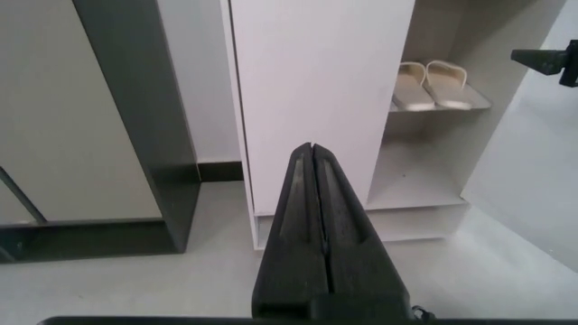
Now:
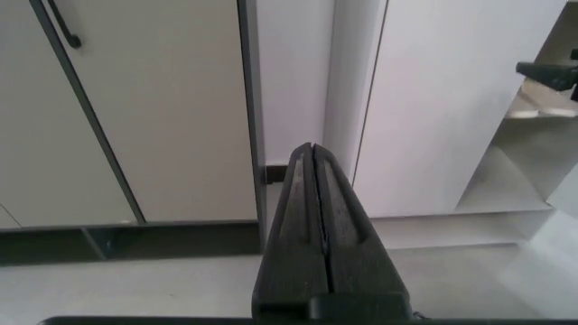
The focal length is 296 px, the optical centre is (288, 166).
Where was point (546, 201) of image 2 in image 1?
[460, 196]
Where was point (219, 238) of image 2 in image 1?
[137, 238]
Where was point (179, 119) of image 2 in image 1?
[46, 116]
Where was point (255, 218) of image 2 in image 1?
[159, 215]
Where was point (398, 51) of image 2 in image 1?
[256, 42]
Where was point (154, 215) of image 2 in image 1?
[54, 214]
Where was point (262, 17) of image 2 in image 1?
[164, 12]
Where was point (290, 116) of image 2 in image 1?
[212, 113]
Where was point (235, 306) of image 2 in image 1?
[142, 306]
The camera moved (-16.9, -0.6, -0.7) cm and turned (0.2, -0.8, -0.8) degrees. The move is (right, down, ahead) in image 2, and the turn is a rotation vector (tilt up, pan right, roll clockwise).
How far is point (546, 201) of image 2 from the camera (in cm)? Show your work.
In image 1: (460, 196)
Lens distortion: small
Corrected for the turn = (460, 196) rotated by (-0.2, 0.8, 0.8) degrees = (465, 200)
Shift in x = 465 − 546 = -81 px
Pixels from centre = 465 − 288 = 177 px
Depth = (focal length × move right − pixels from centre × move ahead) / shift = (296 × (-16.9) − 177 × (-0.7)) / (-81) = (-5002.4 − (-123.9)) / (-81) = -4878.5 / (-81) = 60.2 cm
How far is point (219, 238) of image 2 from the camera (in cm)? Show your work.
In image 1: (137, 238)
Lens distortion: small
Corrected for the turn = (137, 238) rotated by (-0.2, 0.8, 0.8) degrees = (141, 237)
Shift in x = 141 − 219 = -78 px
Pixels from centre = 141 − 288 = -147 px
Depth = (focal length × move right − pixels from centre × move ahead) / shift = (296 × (-16.9) − (-147) × (-0.7)) / (-78) = (-5002.4 − 102.9) / (-78) = -5105.3 / (-78) = 65.5 cm
